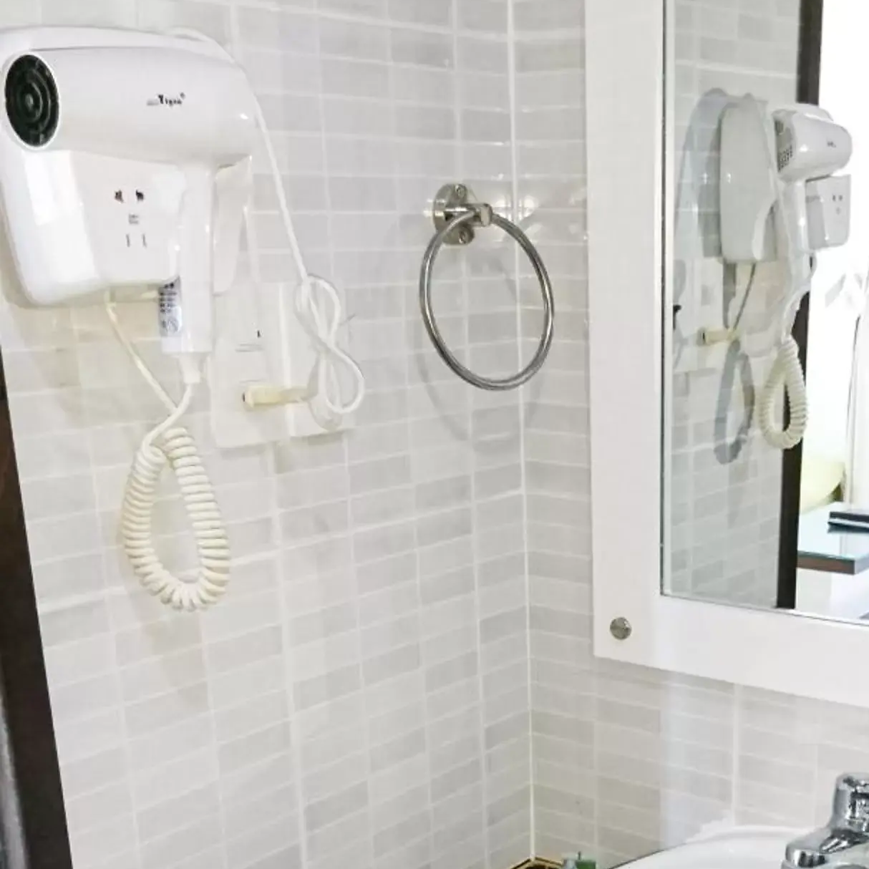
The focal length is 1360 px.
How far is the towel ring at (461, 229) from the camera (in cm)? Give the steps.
Opposite edges: (486, 201), (486, 392)
Physical size ≈ 19.3 cm
Size in pixels = 392 − 201 = 191 px
Distance from the camera = focal length × physical size ÷ size in pixels = 1360 × 19.3 ÷ 191 = 137.4 cm
